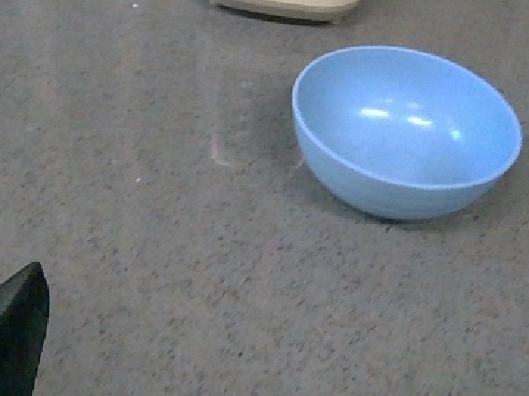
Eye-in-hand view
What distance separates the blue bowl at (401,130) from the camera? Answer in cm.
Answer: 40.3 cm
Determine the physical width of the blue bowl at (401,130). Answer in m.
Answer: 0.130 m
